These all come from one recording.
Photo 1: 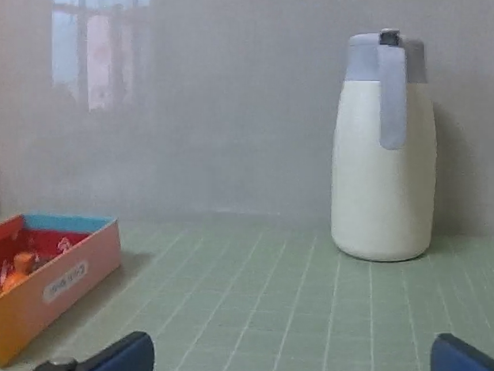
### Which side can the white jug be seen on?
right

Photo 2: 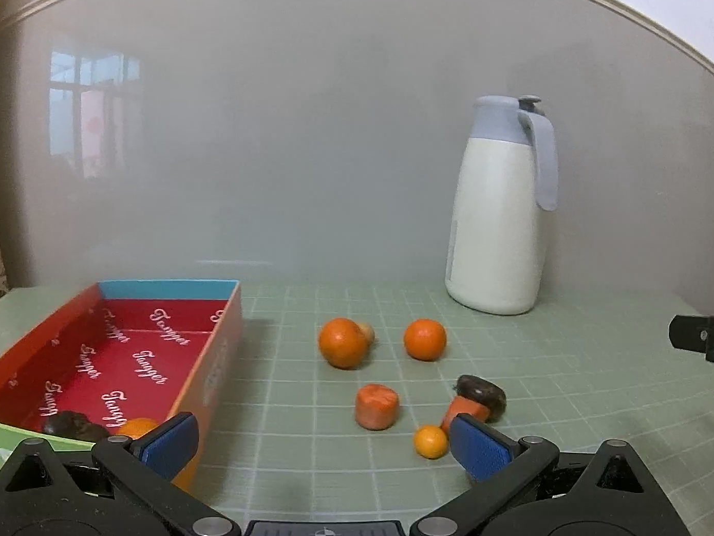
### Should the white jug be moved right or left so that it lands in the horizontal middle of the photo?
left

